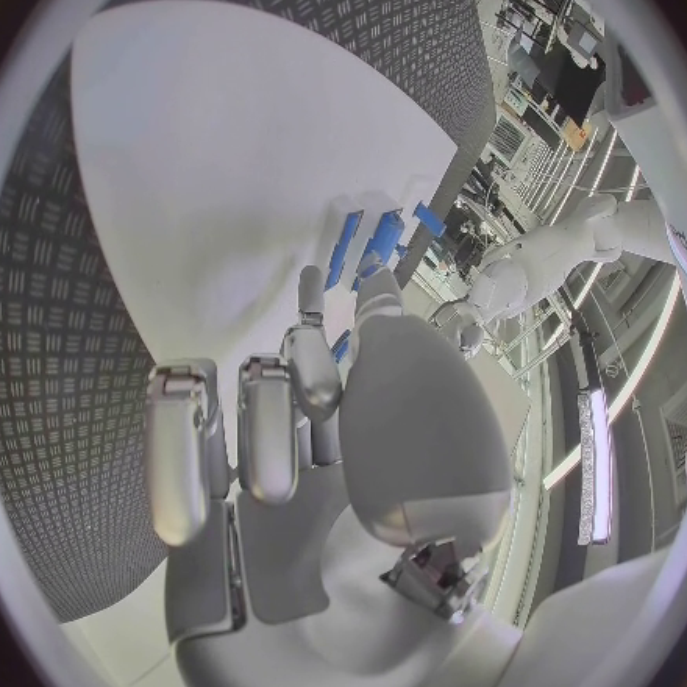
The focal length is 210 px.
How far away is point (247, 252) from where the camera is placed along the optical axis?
0.294ft

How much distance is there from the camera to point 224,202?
65 millimetres

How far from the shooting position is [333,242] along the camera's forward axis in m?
0.143

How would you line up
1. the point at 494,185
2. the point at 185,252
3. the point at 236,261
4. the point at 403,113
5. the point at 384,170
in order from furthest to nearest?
the point at 494,185, the point at 384,170, the point at 403,113, the point at 236,261, the point at 185,252

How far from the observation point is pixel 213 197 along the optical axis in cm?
6.0

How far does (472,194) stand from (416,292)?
0.665 meters

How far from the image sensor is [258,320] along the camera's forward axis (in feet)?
0.427

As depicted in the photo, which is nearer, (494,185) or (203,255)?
(203,255)

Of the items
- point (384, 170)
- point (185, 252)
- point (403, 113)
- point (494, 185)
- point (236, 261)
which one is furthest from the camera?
point (494, 185)

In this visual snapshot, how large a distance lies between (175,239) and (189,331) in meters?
0.041

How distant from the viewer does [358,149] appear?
10.2cm

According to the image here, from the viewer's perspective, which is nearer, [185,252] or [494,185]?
[185,252]

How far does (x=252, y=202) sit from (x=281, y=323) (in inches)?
3.57

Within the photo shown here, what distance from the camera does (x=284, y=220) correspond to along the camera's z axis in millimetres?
97

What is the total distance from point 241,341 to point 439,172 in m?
0.301

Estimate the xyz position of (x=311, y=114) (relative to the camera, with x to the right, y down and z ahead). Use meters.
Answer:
(-0.014, -0.077, 0.068)

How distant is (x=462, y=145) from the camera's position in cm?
26.2

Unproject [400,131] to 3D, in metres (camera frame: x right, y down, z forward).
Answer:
(0.041, -0.123, 0.120)

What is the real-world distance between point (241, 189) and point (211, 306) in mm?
47

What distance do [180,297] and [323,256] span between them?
0.098 meters

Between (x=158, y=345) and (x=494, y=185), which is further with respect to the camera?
(x=494, y=185)

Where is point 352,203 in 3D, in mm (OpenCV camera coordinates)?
(6, -74, 127)

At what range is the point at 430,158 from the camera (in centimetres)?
18.9
